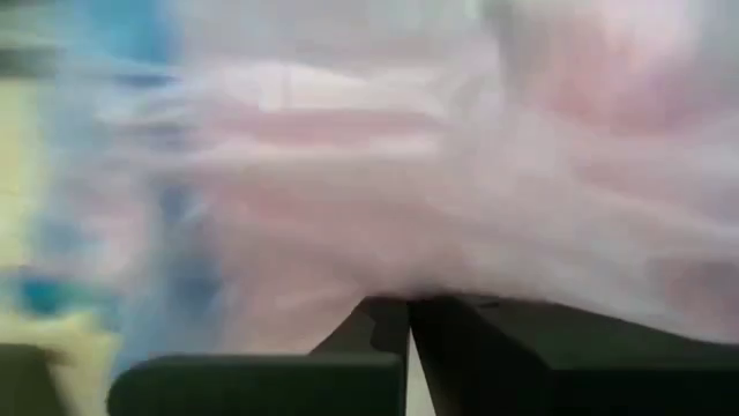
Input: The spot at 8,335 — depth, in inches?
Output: Depth: 10.5 inches.
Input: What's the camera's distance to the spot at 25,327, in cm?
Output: Its depth is about 26.4 centimetres.
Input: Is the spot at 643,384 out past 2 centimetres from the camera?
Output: Yes
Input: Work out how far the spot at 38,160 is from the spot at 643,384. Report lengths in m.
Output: Roughly 0.392 metres in a straight line.
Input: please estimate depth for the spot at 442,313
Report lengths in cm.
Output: I'd say 7.2 centimetres.
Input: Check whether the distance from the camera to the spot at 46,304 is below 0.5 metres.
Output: Yes
